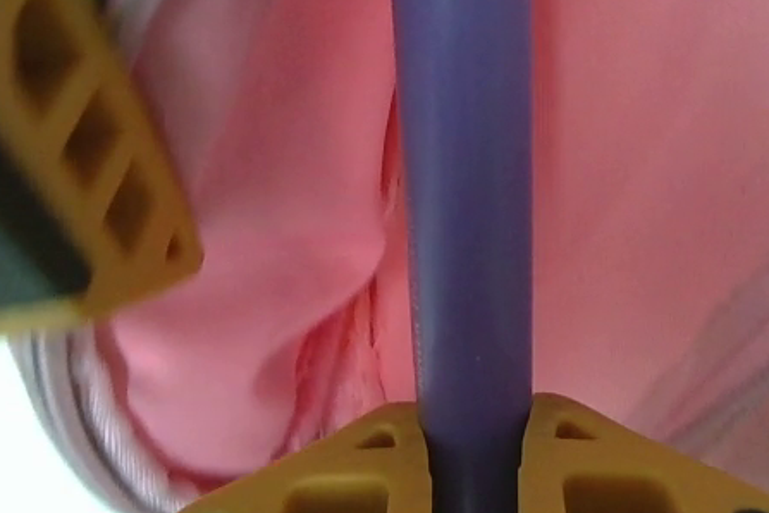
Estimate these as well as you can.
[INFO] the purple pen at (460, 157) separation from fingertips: 43 millimeters
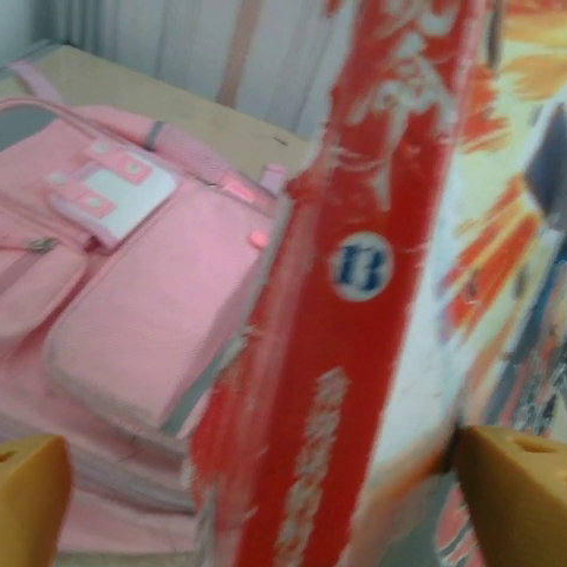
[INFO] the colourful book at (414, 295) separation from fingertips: 47 millimeters
